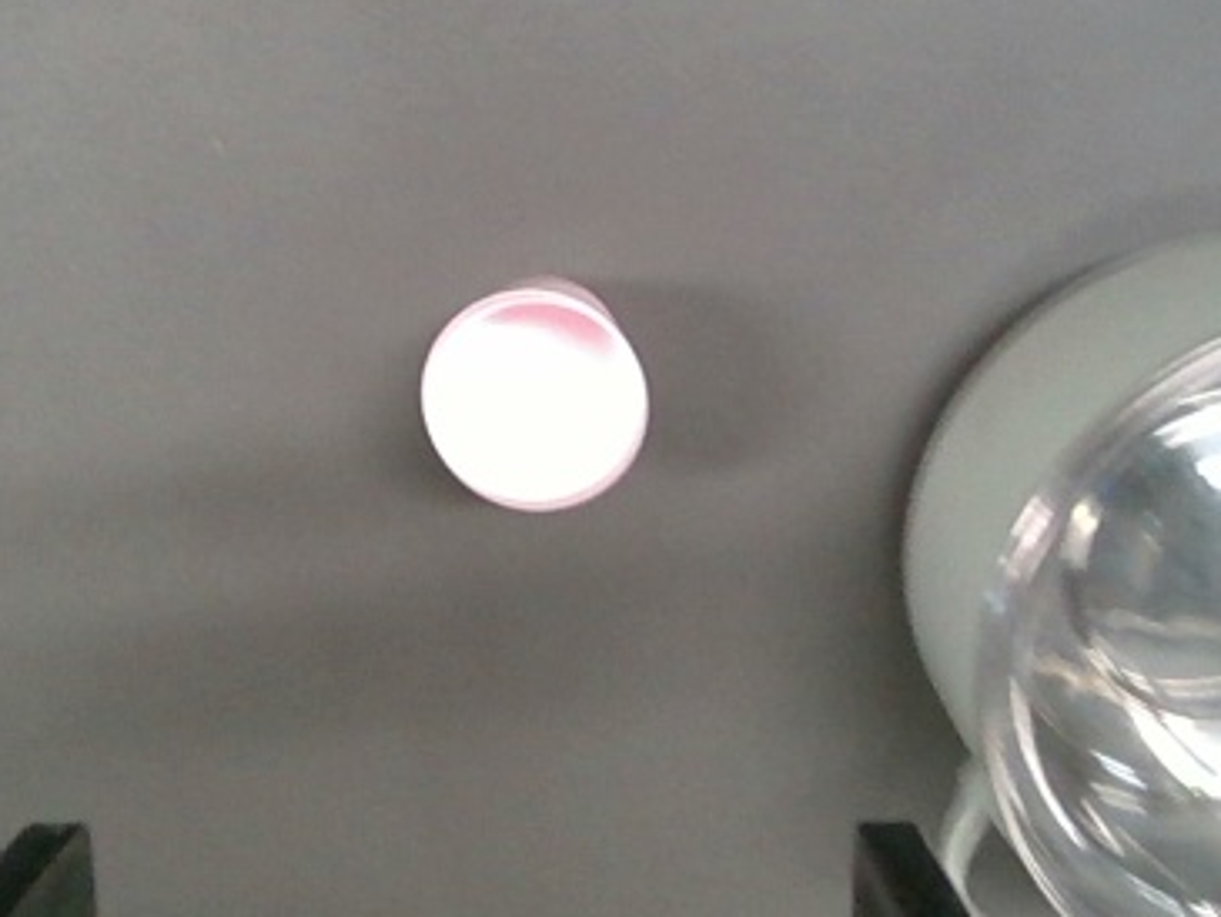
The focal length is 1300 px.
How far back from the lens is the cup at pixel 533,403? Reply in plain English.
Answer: Estimated at 0.450 m.
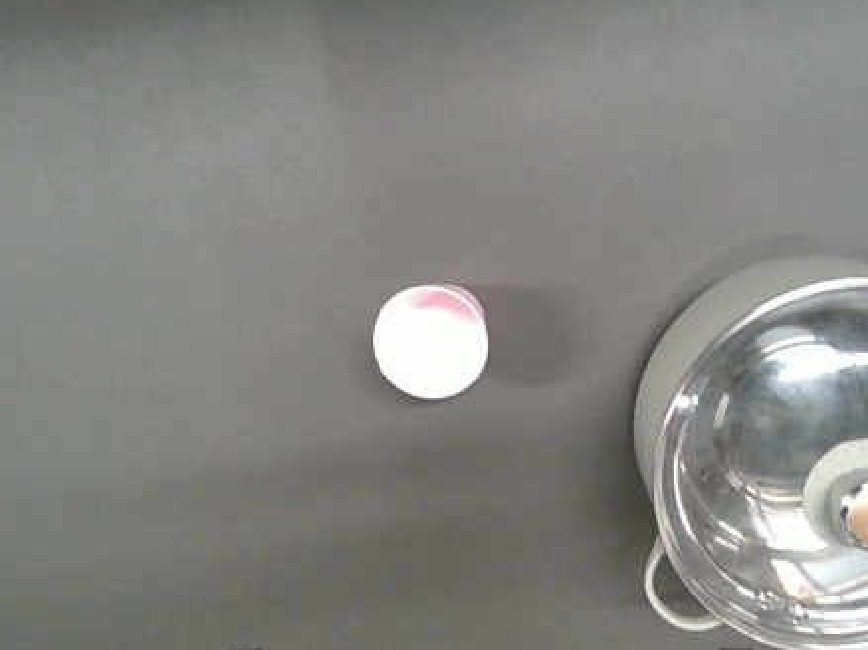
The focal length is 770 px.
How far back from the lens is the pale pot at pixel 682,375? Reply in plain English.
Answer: Estimated at 0.469 m.
